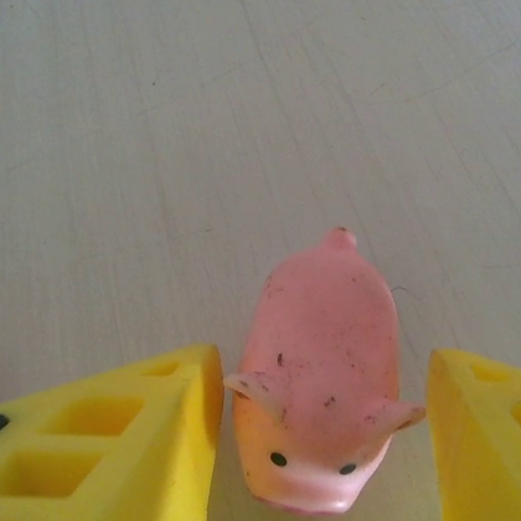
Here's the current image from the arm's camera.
1. From the wrist camera view, how far is the pink pig toy from the fingertips? No need to be exact. Don't use digits.
Nineteen millimetres
